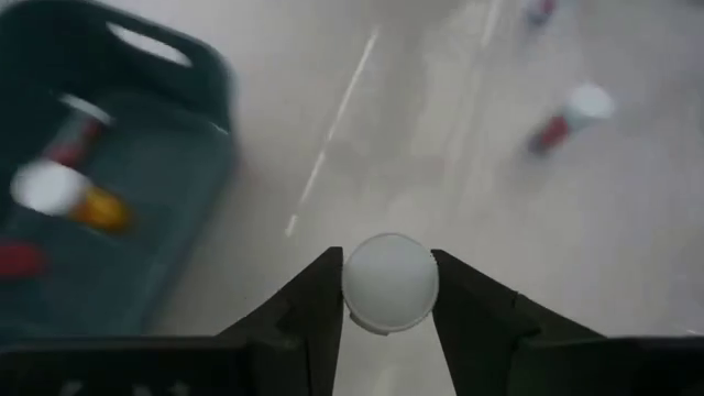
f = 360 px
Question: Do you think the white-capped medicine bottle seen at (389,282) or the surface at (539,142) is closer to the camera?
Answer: white-capped medicine bottle seen at (389,282)

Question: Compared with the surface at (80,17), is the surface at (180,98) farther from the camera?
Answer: yes

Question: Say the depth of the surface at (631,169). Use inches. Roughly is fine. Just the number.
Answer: 11

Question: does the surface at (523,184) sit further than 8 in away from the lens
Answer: yes

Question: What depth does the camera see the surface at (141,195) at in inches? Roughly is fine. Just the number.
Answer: 10

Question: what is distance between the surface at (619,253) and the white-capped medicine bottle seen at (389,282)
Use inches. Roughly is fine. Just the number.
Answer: 10

